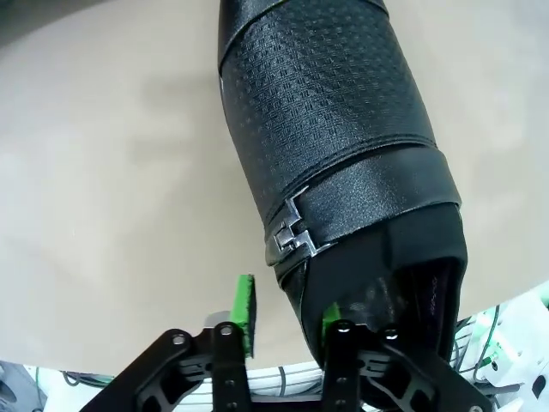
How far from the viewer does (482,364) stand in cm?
41.1

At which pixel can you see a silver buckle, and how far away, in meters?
[290, 236], 0.107 meters

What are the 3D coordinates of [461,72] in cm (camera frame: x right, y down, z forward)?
(12.2, -8.8, 16.1)

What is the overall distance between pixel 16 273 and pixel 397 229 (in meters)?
0.268

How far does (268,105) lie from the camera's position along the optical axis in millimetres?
112

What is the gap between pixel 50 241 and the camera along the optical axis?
7.01 inches

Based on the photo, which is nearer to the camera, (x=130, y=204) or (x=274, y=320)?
(x=130, y=204)

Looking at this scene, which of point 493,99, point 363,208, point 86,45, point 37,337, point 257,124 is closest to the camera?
point 363,208

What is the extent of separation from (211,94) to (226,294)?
4.99 inches

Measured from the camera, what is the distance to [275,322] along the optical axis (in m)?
0.212

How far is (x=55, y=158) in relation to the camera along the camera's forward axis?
16.0cm

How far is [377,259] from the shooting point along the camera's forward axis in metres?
0.092

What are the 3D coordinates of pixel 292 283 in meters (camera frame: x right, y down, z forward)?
(0.007, 0.027, 0.109)

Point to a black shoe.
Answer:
[326, 129]

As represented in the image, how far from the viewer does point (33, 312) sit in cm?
19.8

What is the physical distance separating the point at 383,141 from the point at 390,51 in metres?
0.042

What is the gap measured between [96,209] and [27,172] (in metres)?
0.061

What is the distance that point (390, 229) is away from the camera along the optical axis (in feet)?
0.299

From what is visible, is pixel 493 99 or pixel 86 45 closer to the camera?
pixel 86 45
